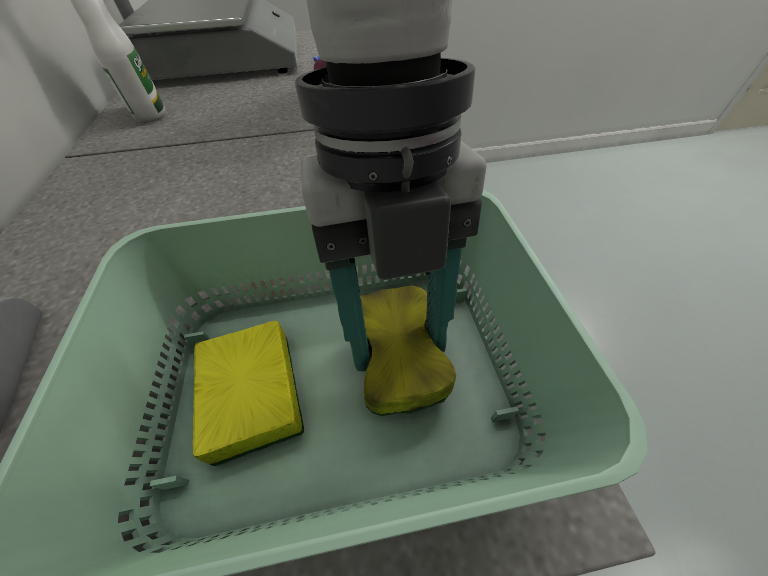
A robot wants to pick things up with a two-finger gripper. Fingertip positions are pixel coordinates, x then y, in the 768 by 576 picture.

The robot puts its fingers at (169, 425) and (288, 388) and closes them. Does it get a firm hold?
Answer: No

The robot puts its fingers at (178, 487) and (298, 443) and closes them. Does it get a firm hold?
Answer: No

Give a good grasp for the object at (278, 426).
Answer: [[194, 460], [312, 402]]

